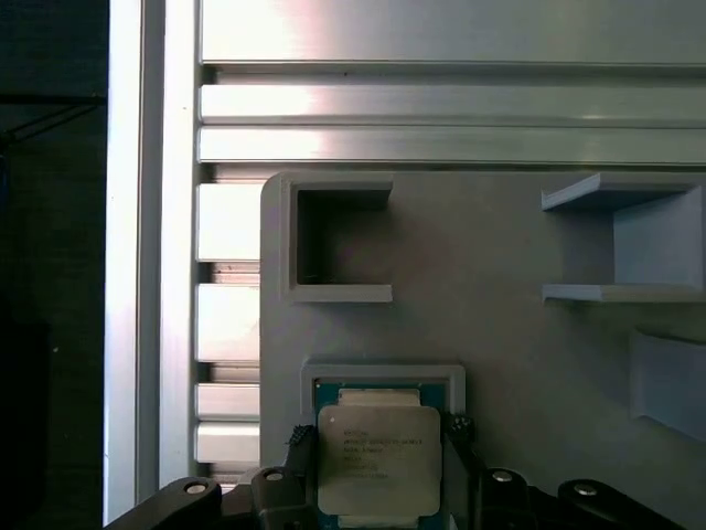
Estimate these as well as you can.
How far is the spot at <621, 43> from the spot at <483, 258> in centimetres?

10cm

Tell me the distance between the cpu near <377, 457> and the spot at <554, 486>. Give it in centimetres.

7cm

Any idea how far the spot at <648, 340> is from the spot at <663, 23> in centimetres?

13cm

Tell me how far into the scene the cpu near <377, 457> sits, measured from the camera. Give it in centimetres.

15cm

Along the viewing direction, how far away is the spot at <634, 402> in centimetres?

16cm

